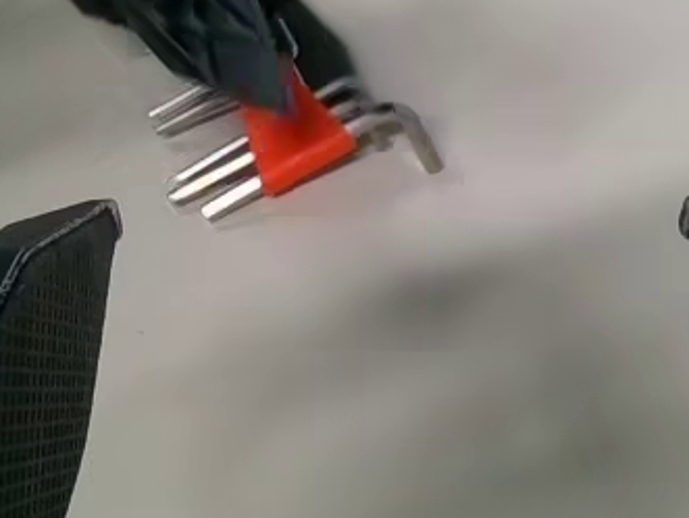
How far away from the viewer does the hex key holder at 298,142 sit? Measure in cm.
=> approximately 24.3 cm
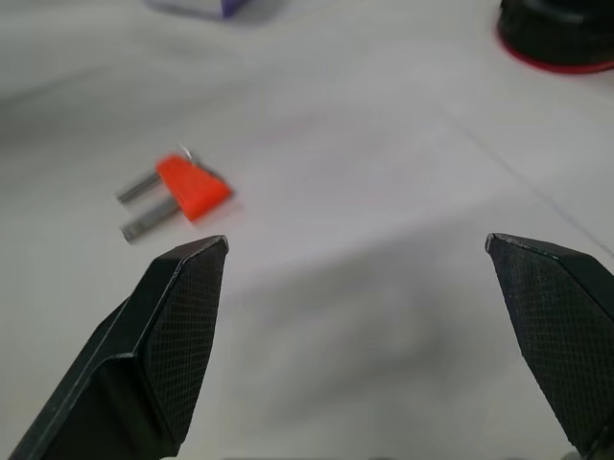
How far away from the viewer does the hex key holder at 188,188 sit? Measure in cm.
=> approximately 23.1 cm
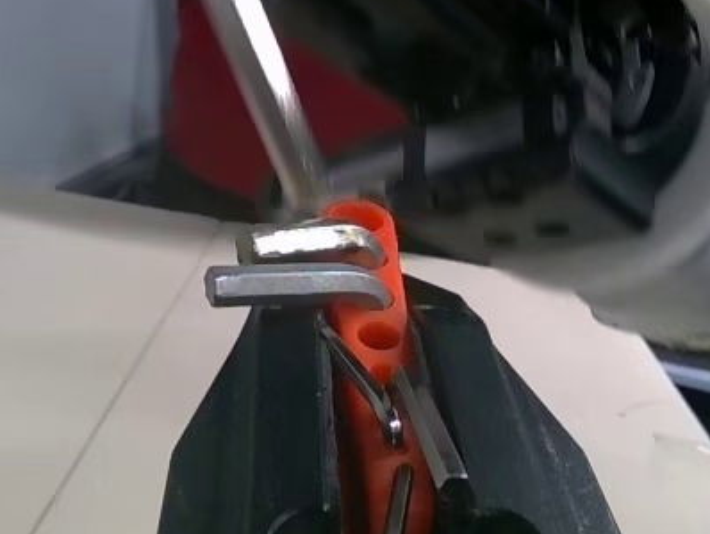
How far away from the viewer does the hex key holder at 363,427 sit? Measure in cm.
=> approximately 7.3 cm
